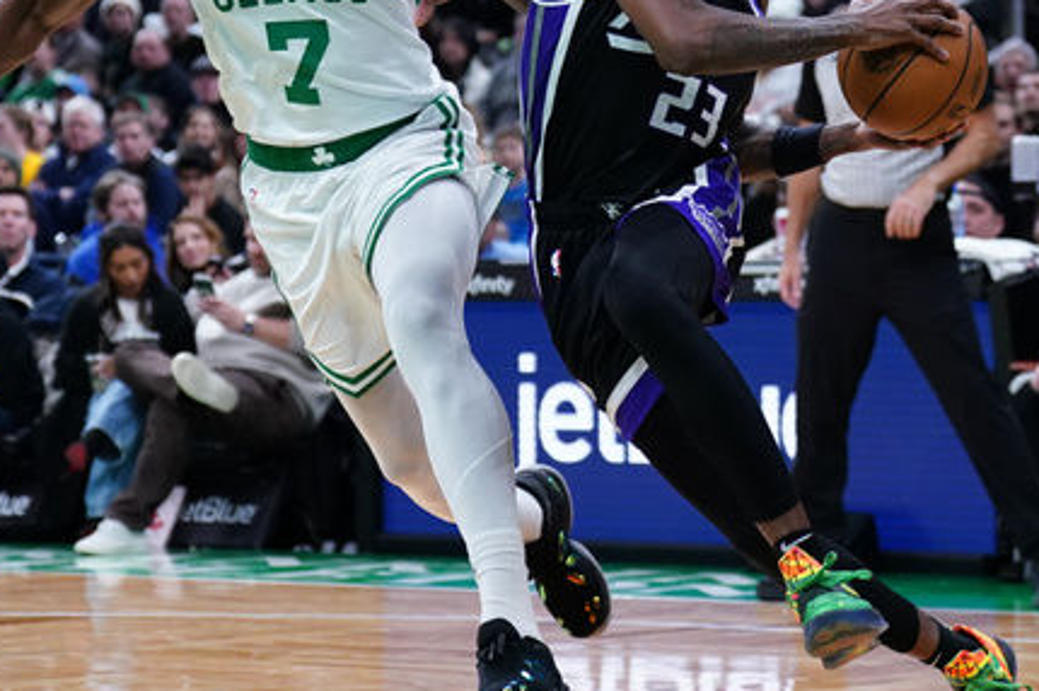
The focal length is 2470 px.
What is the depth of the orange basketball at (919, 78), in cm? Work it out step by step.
Edges: (844, 98), (988, 54)
Physical span ≈ 29.9 cm
Span in pixels = √((988 − 844)² + (98 − 54)²) = 151 px
Depth = focal length × physical span / span in pixels = 2470 × 29.9 / 151 = 489.1 cm
